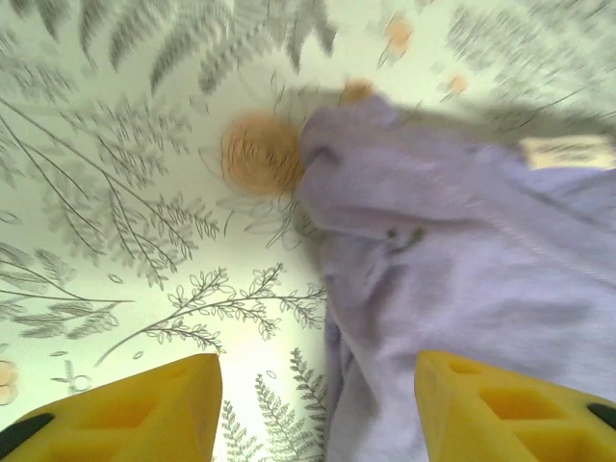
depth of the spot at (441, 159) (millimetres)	152
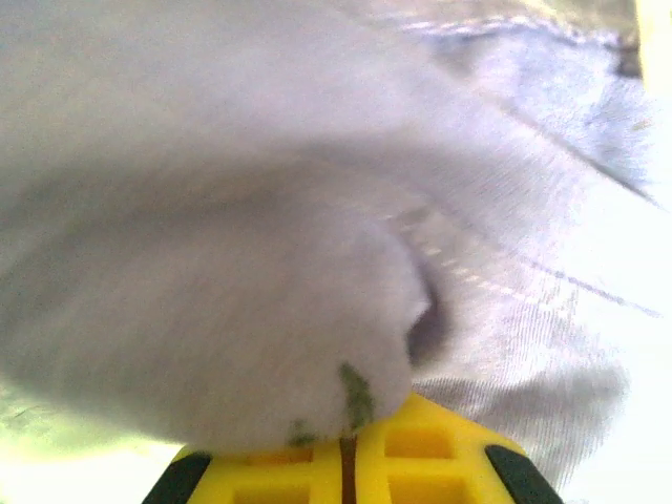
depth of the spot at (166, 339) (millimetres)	71
